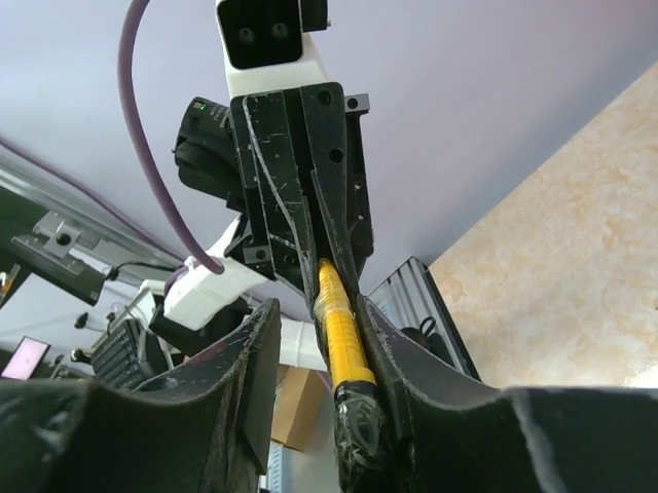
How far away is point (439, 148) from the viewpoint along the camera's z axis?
28.51 inches

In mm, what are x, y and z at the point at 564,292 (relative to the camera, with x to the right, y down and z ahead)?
(324, 58, 549)

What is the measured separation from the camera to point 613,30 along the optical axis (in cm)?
62.8

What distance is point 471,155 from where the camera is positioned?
73.6 centimetres

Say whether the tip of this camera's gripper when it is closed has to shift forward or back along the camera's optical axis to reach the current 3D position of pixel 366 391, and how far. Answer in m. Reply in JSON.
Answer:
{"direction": "back", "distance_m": 0.059}

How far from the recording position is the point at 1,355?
2487 millimetres

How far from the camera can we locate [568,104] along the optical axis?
27.20 inches

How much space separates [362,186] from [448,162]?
22.01 inches

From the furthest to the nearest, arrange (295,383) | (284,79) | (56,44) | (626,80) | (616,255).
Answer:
(295,383) > (626,80) > (56,44) > (616,255) > (284,79)

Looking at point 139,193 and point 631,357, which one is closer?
point 631,357

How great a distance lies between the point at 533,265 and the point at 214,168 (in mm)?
512

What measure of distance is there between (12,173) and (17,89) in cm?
13.7

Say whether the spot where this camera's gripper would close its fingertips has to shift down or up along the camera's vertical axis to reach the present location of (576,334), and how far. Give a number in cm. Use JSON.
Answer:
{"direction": "down", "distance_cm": 8.7}

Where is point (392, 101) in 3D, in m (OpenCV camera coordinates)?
(0.105, -0.248, 0.669)

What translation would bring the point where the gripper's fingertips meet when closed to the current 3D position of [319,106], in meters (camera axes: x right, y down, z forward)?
(-0.001, -0.094, 0.057)

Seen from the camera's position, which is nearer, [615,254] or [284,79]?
[284,79]

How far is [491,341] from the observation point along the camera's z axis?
603 mm

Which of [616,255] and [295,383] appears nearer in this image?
[616,255]

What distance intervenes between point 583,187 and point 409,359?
649 millimetres

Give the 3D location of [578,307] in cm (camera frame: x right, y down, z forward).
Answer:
(32.7, 7.6, 52.3)

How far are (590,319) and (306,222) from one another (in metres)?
0.47

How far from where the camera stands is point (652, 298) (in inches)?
18.09

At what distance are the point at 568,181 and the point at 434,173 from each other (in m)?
0.22

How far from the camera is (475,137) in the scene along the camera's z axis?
716 millimetres

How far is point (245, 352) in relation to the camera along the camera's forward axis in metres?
0.09

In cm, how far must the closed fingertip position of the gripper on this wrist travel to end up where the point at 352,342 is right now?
3.8

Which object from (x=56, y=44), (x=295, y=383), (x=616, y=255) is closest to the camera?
(x=616, y=255)
